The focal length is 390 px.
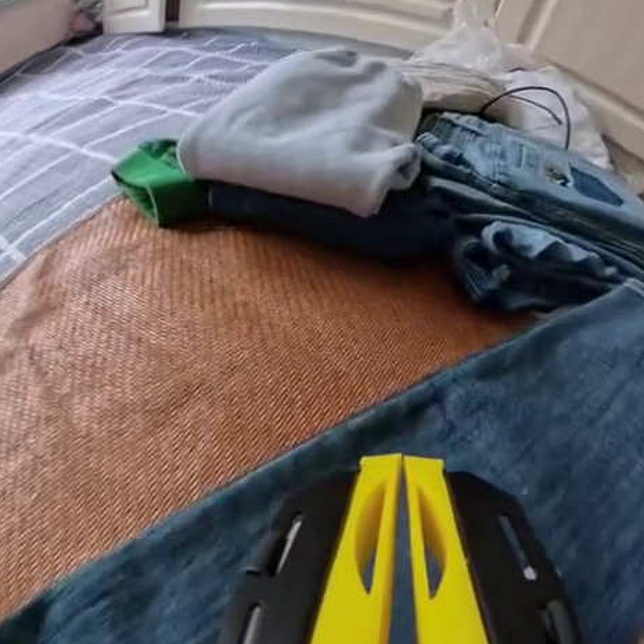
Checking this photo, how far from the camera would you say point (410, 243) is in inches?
21.46

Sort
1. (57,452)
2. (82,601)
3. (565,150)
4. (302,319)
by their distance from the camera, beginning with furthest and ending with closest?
(565,150) → (302,319) → (57,452) → (82,601)

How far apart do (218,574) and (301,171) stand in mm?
465

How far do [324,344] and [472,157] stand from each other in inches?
16.99

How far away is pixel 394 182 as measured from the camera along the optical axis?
511mm

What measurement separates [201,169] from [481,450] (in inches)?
19.38

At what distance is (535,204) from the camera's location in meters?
0.56

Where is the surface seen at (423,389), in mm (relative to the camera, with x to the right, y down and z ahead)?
(101, 66, 382)

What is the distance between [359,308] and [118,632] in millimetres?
414

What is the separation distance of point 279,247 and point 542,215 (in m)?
0.39

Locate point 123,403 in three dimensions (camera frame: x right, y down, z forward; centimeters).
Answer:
(-20.5, 6.9, 37.8)

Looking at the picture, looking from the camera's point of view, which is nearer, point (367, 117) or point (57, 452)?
point (57, 452)

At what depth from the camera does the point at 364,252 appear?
1.825 feet

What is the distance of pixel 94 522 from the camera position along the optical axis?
0.947 feet

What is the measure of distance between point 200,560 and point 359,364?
9.97 inches

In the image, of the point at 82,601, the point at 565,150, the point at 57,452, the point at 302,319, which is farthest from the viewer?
the point at 565,150

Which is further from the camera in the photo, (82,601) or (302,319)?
(302,319)

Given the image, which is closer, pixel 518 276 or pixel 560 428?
pixel 560 428

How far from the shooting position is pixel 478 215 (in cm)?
54.9

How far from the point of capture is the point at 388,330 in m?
0.47

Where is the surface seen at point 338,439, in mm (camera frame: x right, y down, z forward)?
(13, 103, 339)

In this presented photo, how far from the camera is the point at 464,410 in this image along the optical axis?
0.37 meters

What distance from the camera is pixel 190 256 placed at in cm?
53.9
